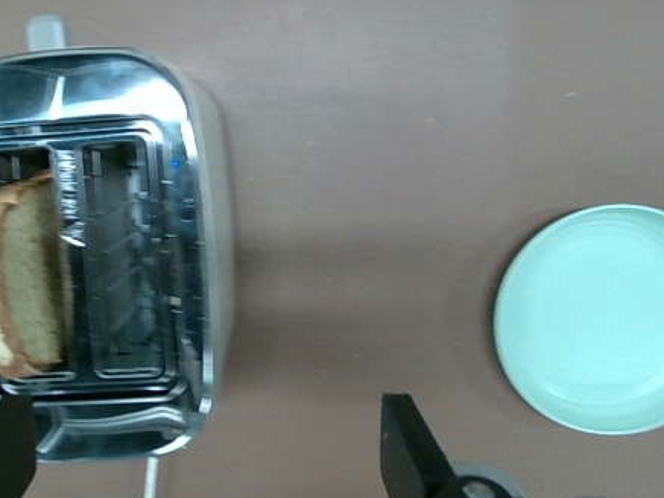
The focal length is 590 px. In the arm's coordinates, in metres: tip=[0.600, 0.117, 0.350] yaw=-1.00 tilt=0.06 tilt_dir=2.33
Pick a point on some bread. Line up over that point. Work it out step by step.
Bread: at (14, 252)
Spot straight below the gripper: (258, 214)
Error right in the picture: about -0.122 m
Error up in the picture: about 0.013 m, ignoring height (the point only appears below the landing spot because of the viewpoint)
Picture right, in the arm's axes = (cos(yaw), sin(yaw)) = (cos(-1.00), sin(-1.00)) = (0.540, -0.841)
Picture up, in the arm's axes = (-sin(yaw), cos(yaw)) = (0.841, 0.540)
Move = error right * picture right + error up * picture up = -0.122 * (0.540, -0.841) + 0.013 * (0.841, 0.540) = (-0.055, 0.110) m
New position = tip + move = (0.600, 0.117) + (-0.055, 0.110) = (0.545, 0.227) m
Length of the move = sqrt((-0.055)^2 + 0.110^2) = 0.123 m
Lined up before moving (within 0.02 m)? 0.123 >= 0.02, so no
